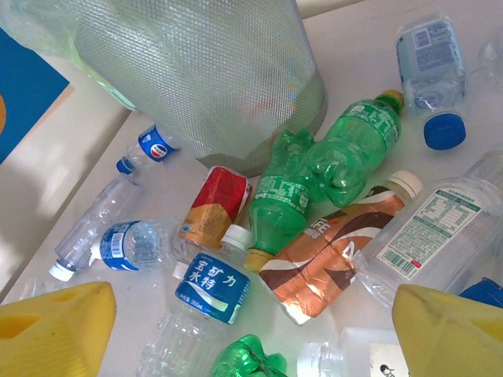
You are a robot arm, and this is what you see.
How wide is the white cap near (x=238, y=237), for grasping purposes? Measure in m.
0.020 meters
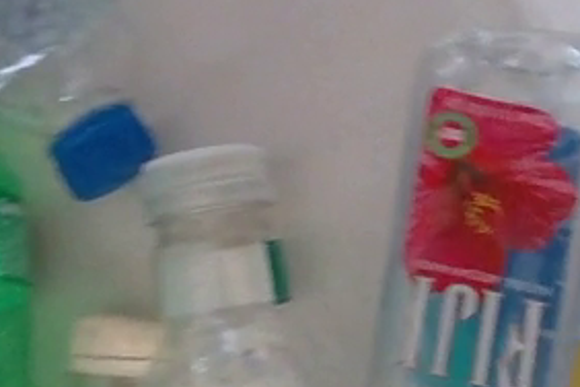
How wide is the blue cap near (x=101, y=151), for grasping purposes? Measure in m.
0.030 meters
